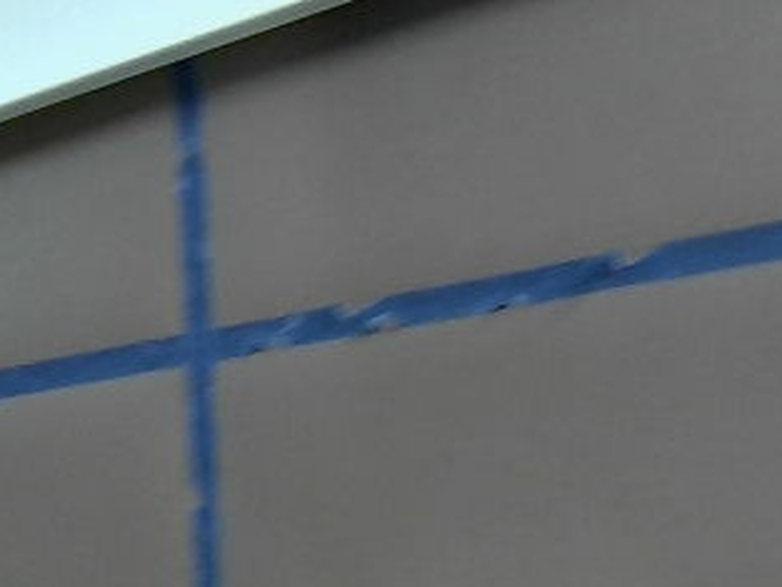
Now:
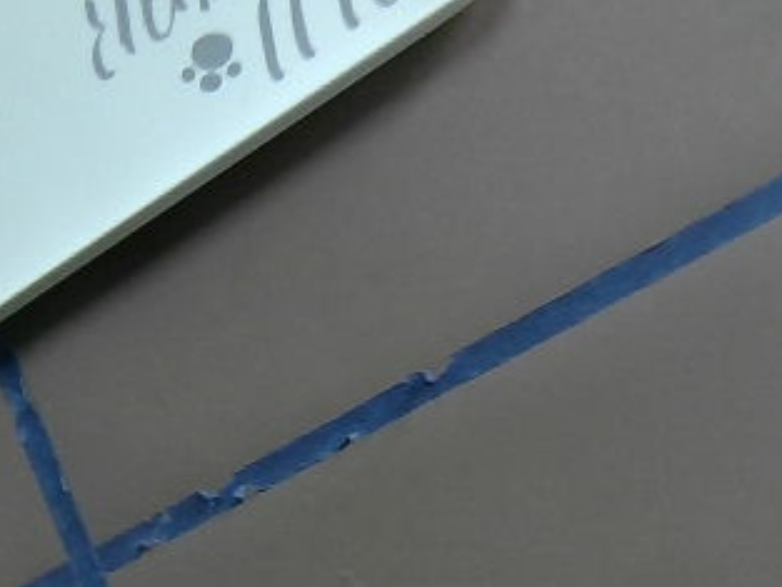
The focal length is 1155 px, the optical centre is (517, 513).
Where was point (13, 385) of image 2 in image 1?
[187, 128]
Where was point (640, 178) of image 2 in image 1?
out of view
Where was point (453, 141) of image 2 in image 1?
[741, 2]
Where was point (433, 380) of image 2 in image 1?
[622, 268]
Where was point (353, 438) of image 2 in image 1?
[514, 302]
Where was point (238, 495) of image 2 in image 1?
[374, 324]
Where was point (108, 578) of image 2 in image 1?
[215, 366]
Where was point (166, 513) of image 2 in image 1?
[294, 318]
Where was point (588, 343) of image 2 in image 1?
out of view
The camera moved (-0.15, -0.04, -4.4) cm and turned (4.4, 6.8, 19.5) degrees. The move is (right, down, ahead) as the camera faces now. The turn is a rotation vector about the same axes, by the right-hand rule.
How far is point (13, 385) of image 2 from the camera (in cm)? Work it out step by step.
Match in image 1: (187, 128)
Lens distortion: small
Without the rotation = (187, 128) rotated by (-4.4, -6.8, -19.5) degrees = (-57, 365)
Disparity in x = -57 - 13 = -70 px
Pixels from centre = -57 - 517 = -574 px
Depth = (focal length * move right - pixels from centre * move ahead) / disparity = (1155 * (-0.15) - (-574) * (-4.4)) / (-70) = (-173.25 - 2525.6) / (-70) = -2698.85 / (-70) = 38.6 cm
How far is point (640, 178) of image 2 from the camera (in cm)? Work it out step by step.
Match in image 1: out of view, so can't triangulate
Depth ≈ 33.7 cm
